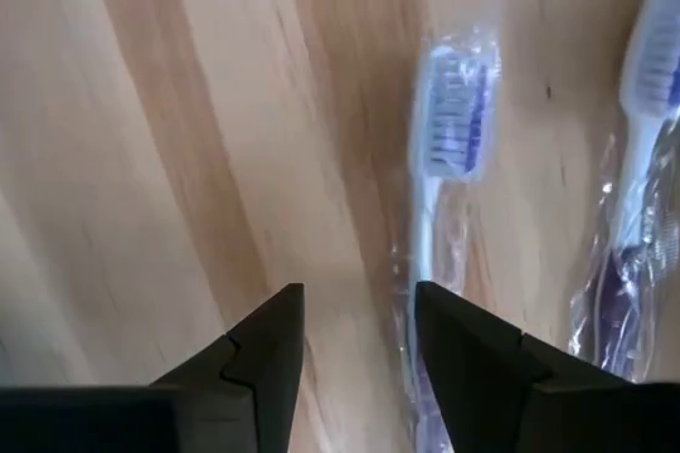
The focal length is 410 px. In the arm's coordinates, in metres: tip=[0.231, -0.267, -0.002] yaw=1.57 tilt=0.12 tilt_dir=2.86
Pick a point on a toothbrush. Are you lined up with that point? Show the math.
Toothbrush: at (674, 48)
Spot straight below the gripper: (361, 280)
Error right in the image ~ 0.070 m
Error up in the image ~ 0.062 m
Image right, in the arm's axes = (cos(yaw), sin(yaw)) = (cos(1.57), sin(1.57)) = (0.001, 1.000)
Image up, in the arm's axes = (-sin(yaw), cos(yaw)) = (-1.000, 0.001)
Move = error right * image right + error up * image up = 0.070 * (0.001, 1.000) + 0.062 * (-1.000, 0.001) = (-0.062, 0.070) m
New position = tip + move = (0.231, -0.267) + (-0.062, 0.070) = (0.169, -0.197) m
Length of the move = sqrt((-0.062)**2 + 0.070**2) = 0.094 m
Lined up (within 0.02 m)? 0.094 >= 0.02, so no
